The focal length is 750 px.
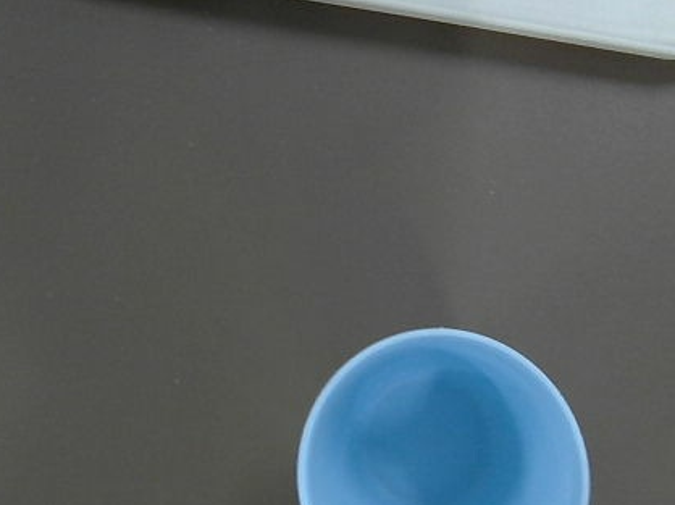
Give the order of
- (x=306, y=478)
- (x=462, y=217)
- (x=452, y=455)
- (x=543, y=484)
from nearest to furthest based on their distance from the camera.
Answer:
(x=306, y=478), (x=543, y=484), (x=452, y=455), (x=462, y=217)

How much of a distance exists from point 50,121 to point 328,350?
14.1cm

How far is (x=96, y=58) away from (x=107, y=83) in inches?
0.44

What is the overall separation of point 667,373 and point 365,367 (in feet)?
0.411

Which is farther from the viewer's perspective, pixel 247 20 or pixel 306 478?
pixel 247 20

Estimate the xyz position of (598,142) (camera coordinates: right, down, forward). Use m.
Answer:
(0.100, -0.042, 0.285)

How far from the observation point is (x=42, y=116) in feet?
0.985

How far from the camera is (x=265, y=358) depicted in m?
0.281

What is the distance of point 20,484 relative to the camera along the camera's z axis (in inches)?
11.01

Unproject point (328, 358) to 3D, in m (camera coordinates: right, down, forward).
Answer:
(-0.003, 0.040, 0.280)

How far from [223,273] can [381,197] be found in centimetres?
6.7

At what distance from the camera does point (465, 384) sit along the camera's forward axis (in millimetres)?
262

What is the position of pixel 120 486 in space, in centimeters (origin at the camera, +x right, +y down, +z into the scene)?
(-8.0, 8.7, 27.7)

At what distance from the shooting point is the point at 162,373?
11.12 inches

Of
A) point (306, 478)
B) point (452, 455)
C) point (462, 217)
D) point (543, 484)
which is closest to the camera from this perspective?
point (306, 478)

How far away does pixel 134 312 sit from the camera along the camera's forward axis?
28.7 centimetres

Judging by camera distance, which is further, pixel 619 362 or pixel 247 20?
pixel 247 20

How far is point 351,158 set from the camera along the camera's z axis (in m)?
0.290

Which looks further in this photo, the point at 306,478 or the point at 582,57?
the point at 582,57

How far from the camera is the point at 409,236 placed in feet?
0.932

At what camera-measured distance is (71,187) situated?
29.5 centimetres

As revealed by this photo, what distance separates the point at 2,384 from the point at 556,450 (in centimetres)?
20.4

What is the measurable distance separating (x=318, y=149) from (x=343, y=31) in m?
0.048
